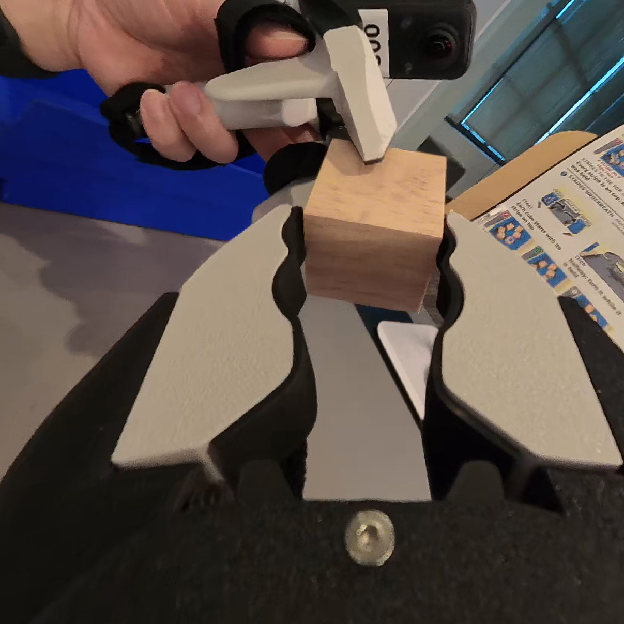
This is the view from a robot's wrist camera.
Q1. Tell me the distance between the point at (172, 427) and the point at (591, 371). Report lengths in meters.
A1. Approximately 0.071 m.

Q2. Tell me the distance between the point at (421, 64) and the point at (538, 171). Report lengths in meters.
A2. Approximately 0.290 m.

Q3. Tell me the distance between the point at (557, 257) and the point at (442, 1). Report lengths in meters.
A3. Approximately 0.298 m.

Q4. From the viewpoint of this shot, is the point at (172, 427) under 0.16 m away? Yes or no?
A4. Yes

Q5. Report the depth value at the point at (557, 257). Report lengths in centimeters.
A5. About 39.7 cm.

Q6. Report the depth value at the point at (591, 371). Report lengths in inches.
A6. Approximately 2.8 in.

